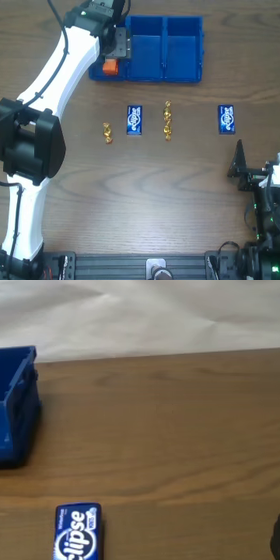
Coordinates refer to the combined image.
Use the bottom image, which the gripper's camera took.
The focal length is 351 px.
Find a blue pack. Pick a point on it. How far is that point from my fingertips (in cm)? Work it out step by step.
Where the fingertips would meet: at (114, 512), depth ~ 9.9 cm
Blue pack: at (75, 548), depth ~ 25.7 cm
Ahead = object depth - fingertip depth = 25.7 - 9.9 = 15.8 cm
Right of the fingertips ~ -2.8 cm
Down from the fingertips ~ 7.5 cm
Distance = sqrt(ahead**2 + right**2 + down**2) = sqrt(15.8**2 + (-2.8)**2 + 7.5**2) = 17.7 cm
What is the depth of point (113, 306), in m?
0.57
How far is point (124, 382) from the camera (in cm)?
53.8
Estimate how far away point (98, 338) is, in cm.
59.8
